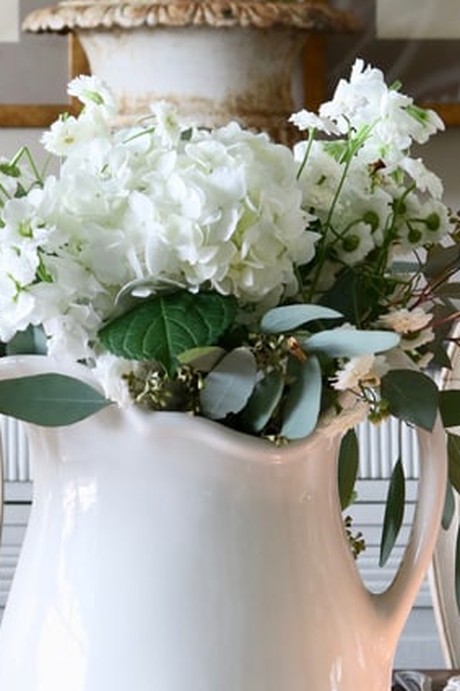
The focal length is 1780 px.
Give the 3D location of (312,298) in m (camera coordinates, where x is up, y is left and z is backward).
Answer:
(0.02, -0.04, -0.86)

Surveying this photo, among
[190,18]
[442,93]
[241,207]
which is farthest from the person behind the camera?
[442,93]

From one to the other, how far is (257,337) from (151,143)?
0.10m

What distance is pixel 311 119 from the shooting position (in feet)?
2.79

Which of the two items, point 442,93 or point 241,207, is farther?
point 442,93

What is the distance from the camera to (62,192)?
2.61 ft

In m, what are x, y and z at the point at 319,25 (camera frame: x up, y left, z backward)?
(0.37, -0.10, -2.07)

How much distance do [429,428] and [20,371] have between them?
7.7 inches

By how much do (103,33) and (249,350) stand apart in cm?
132

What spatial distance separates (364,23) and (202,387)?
1.61 m

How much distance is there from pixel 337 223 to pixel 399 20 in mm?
1565

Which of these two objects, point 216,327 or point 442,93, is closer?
point 216,327

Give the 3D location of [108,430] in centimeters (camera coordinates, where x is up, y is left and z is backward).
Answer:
(-4, 6, -83)

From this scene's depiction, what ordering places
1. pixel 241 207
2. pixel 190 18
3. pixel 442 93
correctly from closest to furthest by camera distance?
pixel 241 207 → pixel 190 18 → pixel 442 93

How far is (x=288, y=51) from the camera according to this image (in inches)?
82.6

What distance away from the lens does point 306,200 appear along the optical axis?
0.84 m

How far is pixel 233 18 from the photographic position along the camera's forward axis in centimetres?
199

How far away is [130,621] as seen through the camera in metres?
0.82

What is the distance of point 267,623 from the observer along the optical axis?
32.6 inches

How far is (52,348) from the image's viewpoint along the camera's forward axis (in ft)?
2.64

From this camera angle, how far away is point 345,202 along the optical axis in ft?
2.79

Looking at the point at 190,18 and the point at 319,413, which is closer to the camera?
the point at 319,413

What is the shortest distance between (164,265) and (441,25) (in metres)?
1.65
